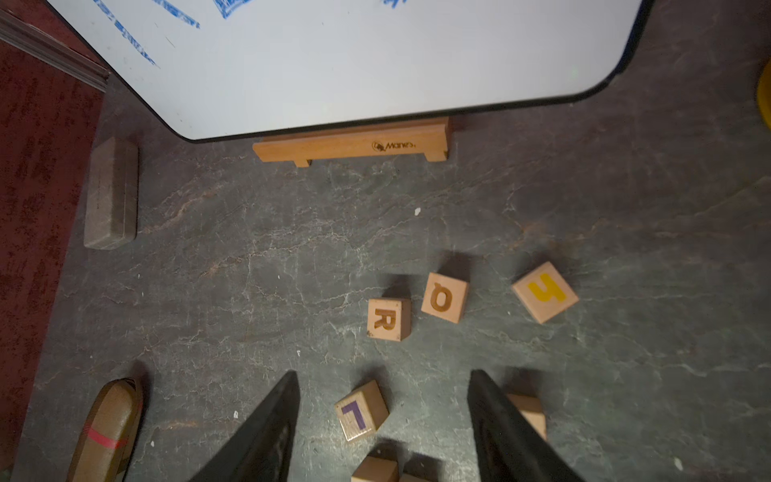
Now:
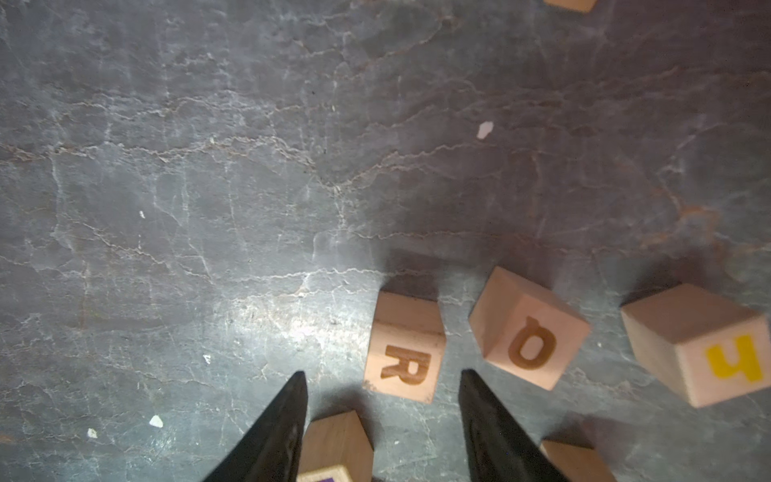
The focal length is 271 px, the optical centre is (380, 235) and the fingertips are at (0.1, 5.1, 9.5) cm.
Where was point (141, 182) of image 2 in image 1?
[280, 262]
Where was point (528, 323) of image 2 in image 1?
[436, 286]
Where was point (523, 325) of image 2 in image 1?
[433, 287]
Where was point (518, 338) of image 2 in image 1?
[433, 295]
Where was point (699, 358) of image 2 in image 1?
[526, 290]
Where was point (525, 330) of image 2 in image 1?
[435, 290]
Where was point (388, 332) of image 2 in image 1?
[375, 302]
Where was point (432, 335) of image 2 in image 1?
[394, 300]
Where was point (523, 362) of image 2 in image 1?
[439, 308]
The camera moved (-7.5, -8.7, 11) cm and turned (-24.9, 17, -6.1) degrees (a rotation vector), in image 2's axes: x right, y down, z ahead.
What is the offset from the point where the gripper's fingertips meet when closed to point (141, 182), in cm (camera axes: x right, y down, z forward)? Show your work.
Same point in image 1: (280, 262)
Lens distortion: small, but non-square pixels can throw off triangulation
Estimated depth ≈ 13.5 cm
Right of the camera ≈ -12.0 cm
Down from the camera ≈ -2.5 cm
From the fingertips = (right, down, depth) - fingertips = (-12.0, -2.5, 13.5) - (0.1, 5.1, 9.5) = (-12.1, -7.6, 4.0) cm
Between the fingers? no
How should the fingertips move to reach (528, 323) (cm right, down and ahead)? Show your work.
Same point in image 1: (436, 286)
Lens distortion: small
With the camera's turn undone = (436, 286) rotated by (24.9, -17, 6.1) degrees = (354, 167)
Parallax in x = 354 - 528 = -174 px
Pixels from centre = 354 - 380 = -26 px
Depth = (focal length · move right - pixels from centre · move ahead) / parallax = (271 · (-7.5) - (-26) · 11) / (-174) = (-2032.5 - (-286)) / (-174) = -1746.5 / (-174) = 10.0 cm
Right of the camera ≈ 5.5 cm
Down from the camera ≈ 3.0 cm
From the fingertips = (right, down, depth) - fingertips = (5.5, 3.0, 10.0) - (0.1, 5.1, 9.5) = (5.4, -2.1, 0.5) cm
Between the fingers? no
